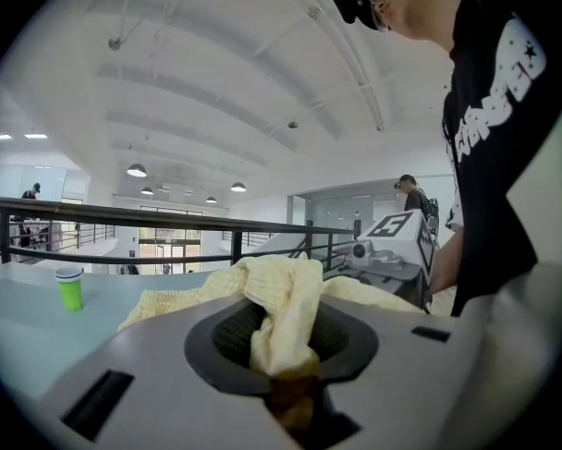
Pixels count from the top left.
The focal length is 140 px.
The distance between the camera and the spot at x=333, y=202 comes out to eighteen feet.
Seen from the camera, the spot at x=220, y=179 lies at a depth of twenty feet.
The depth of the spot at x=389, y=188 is thirteen feet.
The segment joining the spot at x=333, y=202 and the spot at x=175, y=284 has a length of nineteen feet.
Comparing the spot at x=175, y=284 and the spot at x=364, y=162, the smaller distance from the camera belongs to the spot at x=175, y=284.
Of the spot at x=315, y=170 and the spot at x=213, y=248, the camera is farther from the spot at x=213, y=248.
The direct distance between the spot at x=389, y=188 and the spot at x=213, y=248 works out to twenty-six feet.
